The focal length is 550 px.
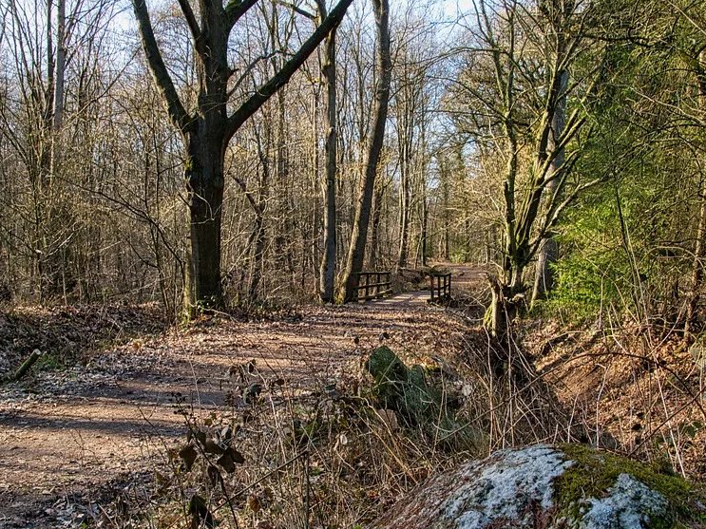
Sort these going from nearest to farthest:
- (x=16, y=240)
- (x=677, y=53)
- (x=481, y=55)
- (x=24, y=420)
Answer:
(x=677, y=53)
(x=24, y=420)
(x=481, y=55)
(x=16, y=240)

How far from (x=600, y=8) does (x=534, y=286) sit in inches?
359

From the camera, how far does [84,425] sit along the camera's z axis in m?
6.17

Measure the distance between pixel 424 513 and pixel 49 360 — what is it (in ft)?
30.2

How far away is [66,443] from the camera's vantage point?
5731 mm

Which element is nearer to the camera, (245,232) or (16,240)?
(245,232)

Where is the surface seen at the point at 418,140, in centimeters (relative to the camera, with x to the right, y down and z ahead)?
(442, -837, 3746)

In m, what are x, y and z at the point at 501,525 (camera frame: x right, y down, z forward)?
(0.37, 0.65, 1.36)

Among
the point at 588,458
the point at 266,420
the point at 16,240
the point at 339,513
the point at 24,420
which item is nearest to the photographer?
the point at 588,458

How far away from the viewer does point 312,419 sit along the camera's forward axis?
415 centimetres

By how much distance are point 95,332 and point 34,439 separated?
6896mm

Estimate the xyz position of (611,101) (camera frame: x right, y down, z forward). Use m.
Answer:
(3.20, -2.02, 6.92)

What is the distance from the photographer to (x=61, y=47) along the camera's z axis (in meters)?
17.7

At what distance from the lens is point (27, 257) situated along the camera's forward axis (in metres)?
17.1

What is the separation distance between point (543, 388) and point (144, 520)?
9.99ft

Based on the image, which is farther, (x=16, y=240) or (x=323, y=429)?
(x=16, y=240)

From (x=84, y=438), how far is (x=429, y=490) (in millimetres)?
5186

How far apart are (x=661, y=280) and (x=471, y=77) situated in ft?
17.5

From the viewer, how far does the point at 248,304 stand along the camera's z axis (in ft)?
44.7

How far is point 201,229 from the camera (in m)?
11.3

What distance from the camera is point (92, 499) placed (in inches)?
174

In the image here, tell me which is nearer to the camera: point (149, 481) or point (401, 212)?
point (149, 481)

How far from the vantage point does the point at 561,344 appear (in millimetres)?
9585
